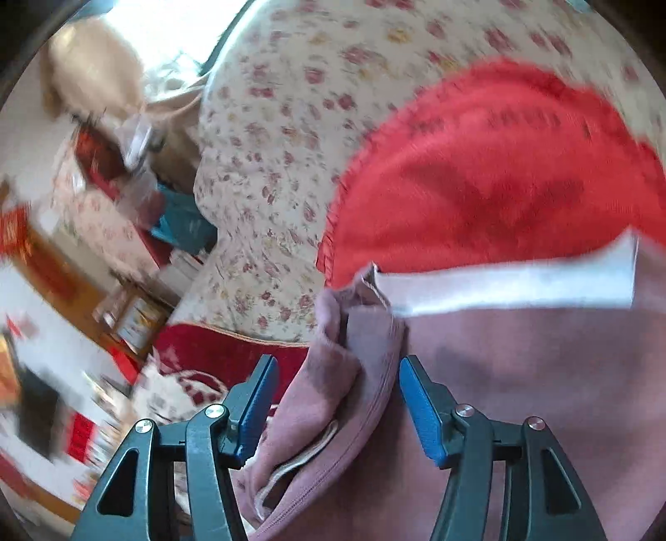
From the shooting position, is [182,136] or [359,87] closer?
[359,87]

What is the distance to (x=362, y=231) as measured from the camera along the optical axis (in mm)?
204

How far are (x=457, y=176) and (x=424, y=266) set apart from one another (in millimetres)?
63

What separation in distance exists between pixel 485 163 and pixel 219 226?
0.742 meters

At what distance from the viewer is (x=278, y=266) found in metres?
0.498

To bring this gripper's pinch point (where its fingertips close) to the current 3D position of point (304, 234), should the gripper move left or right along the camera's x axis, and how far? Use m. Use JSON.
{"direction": "left", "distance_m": 0.051}

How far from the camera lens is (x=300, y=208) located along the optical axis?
39.3 cm

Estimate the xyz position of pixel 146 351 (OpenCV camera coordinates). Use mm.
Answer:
(-1111, 332, 1187)

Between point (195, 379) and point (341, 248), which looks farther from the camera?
point (195, 379)

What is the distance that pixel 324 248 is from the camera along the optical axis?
28.5 centimetres

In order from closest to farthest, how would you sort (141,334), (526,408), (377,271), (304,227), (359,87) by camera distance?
1. (526,408)
2. (377,271)
3. (359,87)
4. (304,227)
5. (141,334)

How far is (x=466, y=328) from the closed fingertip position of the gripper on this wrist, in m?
0.076

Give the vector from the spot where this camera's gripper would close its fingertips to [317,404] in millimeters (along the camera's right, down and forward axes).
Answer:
(-11, 23, 2)

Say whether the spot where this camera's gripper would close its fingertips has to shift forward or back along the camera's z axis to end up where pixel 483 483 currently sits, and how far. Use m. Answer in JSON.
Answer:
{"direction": "back", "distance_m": 0.084}

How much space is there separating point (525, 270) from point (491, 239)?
0.027 metres

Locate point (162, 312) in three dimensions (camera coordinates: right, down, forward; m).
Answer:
(-1.018, 0.105, 1.271)

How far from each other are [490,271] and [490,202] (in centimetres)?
4.0

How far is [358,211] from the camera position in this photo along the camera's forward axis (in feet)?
0.672

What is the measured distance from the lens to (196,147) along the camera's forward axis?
835 millimetres

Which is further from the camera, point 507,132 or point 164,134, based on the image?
point 164,134

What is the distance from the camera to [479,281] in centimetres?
13.2

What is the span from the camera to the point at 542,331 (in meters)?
0.099

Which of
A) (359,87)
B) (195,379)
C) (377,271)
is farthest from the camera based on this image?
(195,379)

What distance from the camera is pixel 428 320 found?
15.3 centimetres

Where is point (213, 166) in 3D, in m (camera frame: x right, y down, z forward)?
(-0.303, -0.319, 0.529)

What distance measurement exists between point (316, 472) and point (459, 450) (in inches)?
3.15

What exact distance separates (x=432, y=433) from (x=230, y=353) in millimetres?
459
